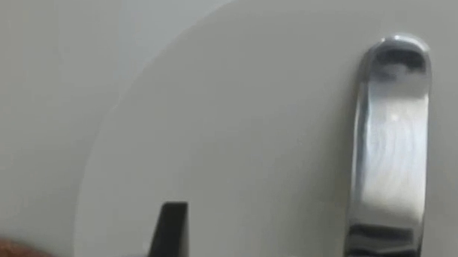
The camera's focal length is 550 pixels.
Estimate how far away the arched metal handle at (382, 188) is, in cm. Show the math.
Real span ~ 2.0 cm
Edges: (351, 185), (425, 193)
Span in pixels = sqrt((425 - 351)**2 + (193 - 185)**2) = 74 px
Depth = focal length * real span / span in pixels = 550 * 2.0 / 74 = 14.9 cm
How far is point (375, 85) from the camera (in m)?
0.158
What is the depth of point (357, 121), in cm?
15.6
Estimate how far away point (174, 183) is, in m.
0.179
